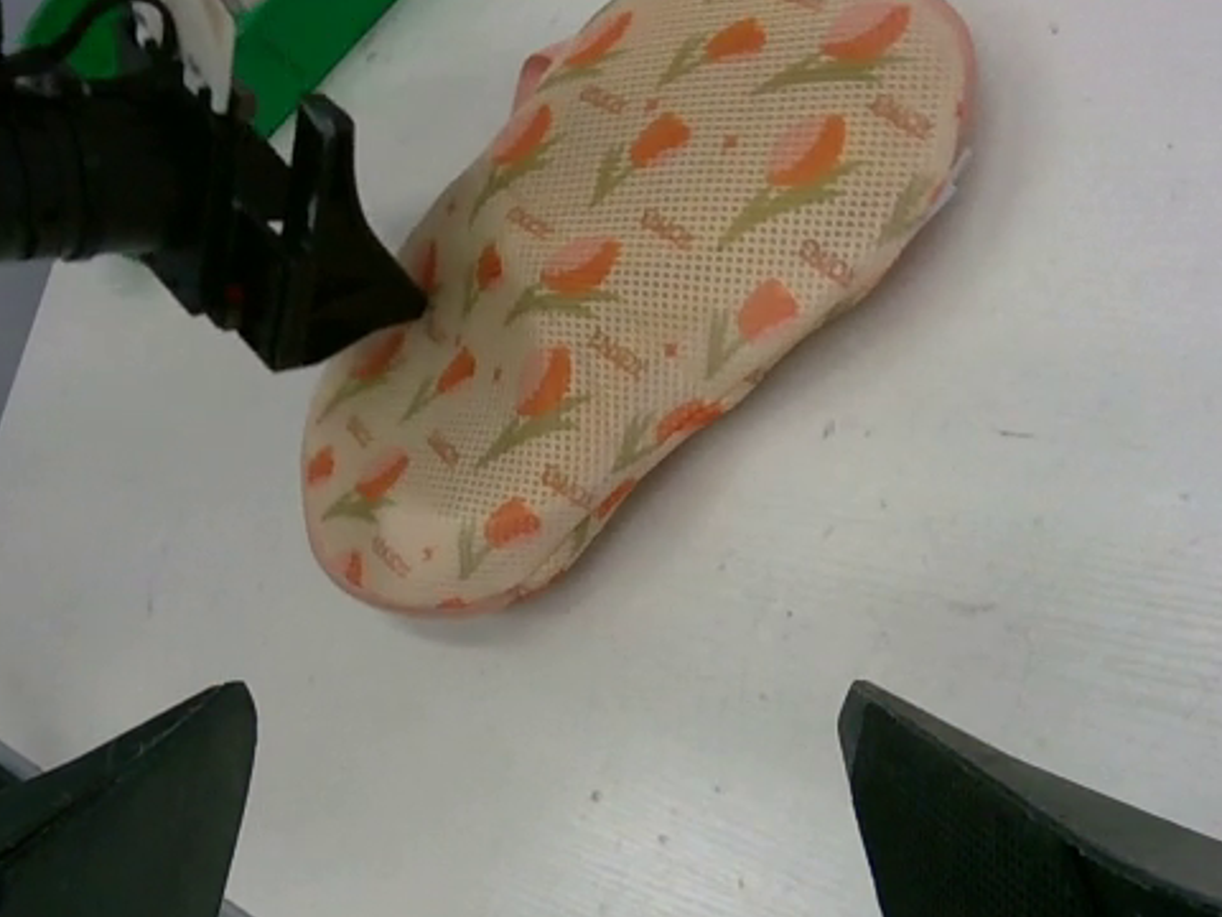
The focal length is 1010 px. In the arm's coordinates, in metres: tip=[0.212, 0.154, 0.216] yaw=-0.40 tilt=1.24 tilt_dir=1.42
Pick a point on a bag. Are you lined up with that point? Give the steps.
Bag: pixel (660, 227)
Spot straight below the gripper: (936, 757)
Offset right in the image ≈ -0.058 m
Offset up in the image ≈ 0.178 m
Image right, in the arm's axes = (cos(yaw), sin(yaw)) = (cos(-0.40), sin(-0.40)) = (0.921, -0.389)
Image up, in the arm's axes = (-sin(yaw), cos(yaw)) = (0.389, 0.921)
Move = offset right · image right + offset up · image up = -0.058 · (0.921, -0.389) + 0.178 · (0.389, 0.921) = (0.016, 0.186) m
Goal = tip + move = (0.212, 0.154) + (0.016, 0.186) = (0.228, 0.340) m
Length of the move = √(0.016² + 0.186²) = 0.187 m
Lined up (within 0.02 m)? 0.187 ≥ 0.02, so no
